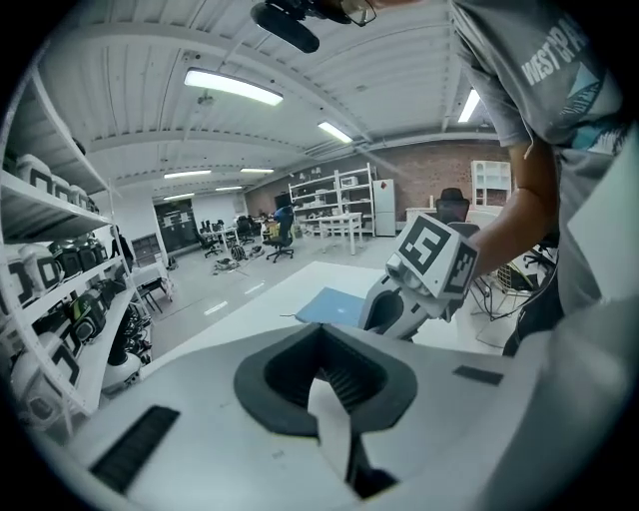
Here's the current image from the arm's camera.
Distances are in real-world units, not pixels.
Prompt: what is distance between the spot at (187, 281) and the spot at (270, 258)
Spell it out.
Response: Two hundred two centimetres

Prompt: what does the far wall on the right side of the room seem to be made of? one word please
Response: brick

Prompt: Compare the depth of the spot at (433, 311) and the spot at (433, 158); which is closer to the camera?
Response: The spot at (433, 311)

Prompt: How far would I have to move to get from the notebook near (333, 306) to the spot at (433, 158) in a straight line? Spell it out.
Response: Four hundred eighty-nine centimetres

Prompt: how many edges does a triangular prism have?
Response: nine edges

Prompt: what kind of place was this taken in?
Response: it looks like a big indoor workshop or lab with shelves, desks and office chairs.

Prompt: How distant is the spot at (286, 151) from the spot at (310, 264)? Spell it out.
Response: Four hundred twenty-three centimetres

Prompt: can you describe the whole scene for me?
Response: a fisheye view shows a bright, open workspace with a white table up front and a flat blue item lying on it. a person in a grey shirt stands on the right by a device with a black and white marker cube on it. shelves full of equipment line the left, and there are desks, chairs and more shelving further back.

